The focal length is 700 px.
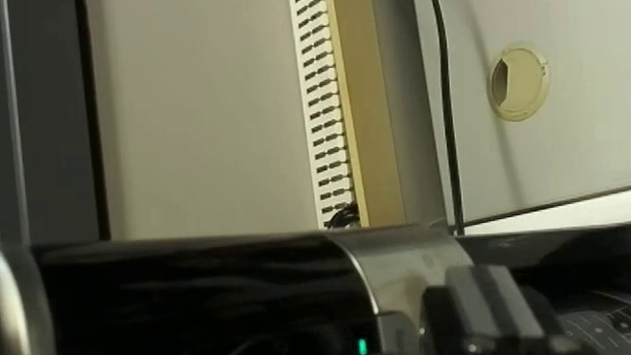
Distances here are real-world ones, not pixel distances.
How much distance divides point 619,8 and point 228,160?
13.96 inches

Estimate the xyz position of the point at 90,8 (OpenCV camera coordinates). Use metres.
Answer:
(-0.187, -0.140, 0.612)

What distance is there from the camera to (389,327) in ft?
0.613

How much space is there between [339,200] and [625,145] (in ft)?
0.823

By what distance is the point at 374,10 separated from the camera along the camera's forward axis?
748mm

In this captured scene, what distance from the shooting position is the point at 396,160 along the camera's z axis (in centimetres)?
71.6

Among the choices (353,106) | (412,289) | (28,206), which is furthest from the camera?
(353,106)

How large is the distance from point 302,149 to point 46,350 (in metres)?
0.543

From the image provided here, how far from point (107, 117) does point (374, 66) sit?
0.248 meters

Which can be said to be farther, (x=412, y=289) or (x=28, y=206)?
(x=28, y=206)

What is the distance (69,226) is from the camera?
0.558 meters

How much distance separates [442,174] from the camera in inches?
28.17

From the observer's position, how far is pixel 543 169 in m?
0.621

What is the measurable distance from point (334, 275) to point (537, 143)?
1.584 ft

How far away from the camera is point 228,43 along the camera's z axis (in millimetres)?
671

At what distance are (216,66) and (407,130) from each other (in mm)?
205

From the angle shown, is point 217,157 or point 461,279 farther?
point 217,157

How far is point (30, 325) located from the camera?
0.498 ft

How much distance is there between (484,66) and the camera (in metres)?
0.679

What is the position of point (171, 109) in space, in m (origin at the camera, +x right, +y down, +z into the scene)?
(-0.125, -0.058, 0.630)

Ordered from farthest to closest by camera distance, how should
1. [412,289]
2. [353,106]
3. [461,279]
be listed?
[353,106] > [412,289] > [461,279]

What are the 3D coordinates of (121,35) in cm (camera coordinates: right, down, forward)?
(-16.4, -11.9, 62.1)

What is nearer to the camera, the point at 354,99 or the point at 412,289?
the point at 412,289
